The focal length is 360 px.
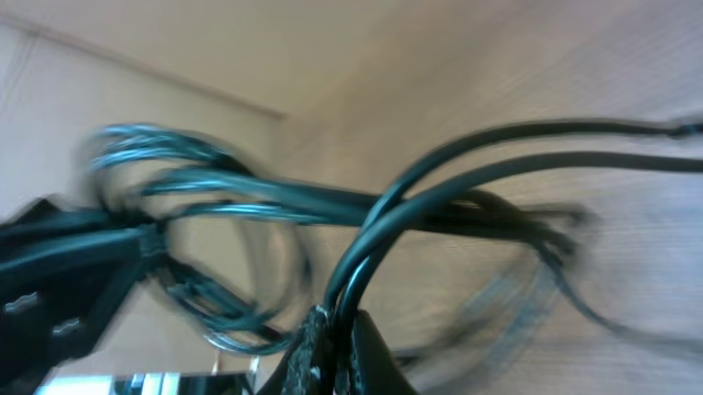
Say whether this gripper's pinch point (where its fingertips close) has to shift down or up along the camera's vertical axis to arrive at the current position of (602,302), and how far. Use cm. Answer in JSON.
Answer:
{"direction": "down", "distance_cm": 6.0}

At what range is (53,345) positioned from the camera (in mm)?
163

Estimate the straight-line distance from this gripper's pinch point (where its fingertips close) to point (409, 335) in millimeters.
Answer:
451

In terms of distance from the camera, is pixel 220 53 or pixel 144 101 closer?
pixel 220 53

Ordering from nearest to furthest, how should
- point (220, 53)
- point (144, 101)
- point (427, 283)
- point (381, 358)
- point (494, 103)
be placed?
point (381, 358)
point (494, 103)
point (427, 283)
point (220, 53)
point (144, 101)

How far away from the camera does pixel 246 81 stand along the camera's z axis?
0.97 m

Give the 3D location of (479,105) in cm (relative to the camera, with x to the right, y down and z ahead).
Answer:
(17.4, -12.0, 47.2)

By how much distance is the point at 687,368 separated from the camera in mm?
263

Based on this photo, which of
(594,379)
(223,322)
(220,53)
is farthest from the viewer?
(220,53)

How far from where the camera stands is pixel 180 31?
0.81 meters

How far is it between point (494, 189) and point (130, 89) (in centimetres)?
101.4

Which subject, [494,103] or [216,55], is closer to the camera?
[494,103]

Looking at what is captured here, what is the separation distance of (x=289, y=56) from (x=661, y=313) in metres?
0.81

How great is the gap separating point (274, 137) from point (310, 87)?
0.27 m

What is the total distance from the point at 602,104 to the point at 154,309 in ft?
3.19

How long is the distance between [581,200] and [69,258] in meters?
0.40

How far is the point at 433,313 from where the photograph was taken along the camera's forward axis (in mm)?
476

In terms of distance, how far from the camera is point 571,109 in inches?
14.44

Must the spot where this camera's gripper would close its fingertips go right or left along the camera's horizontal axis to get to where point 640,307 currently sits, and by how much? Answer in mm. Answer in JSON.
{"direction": "right", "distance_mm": 241}

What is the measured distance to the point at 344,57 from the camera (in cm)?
83.1

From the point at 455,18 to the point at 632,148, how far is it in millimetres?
334

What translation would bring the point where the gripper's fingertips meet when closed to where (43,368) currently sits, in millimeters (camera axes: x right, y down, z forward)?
(-143, 46, 71)

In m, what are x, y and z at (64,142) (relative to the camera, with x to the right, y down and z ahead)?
(-0.722, -0.137, 0.896)

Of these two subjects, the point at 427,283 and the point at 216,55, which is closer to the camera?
the point at 427,283

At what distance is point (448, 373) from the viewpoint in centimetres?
43.7

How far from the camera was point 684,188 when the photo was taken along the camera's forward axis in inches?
11.05

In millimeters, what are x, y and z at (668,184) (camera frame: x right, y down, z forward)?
(262, -9, 289)
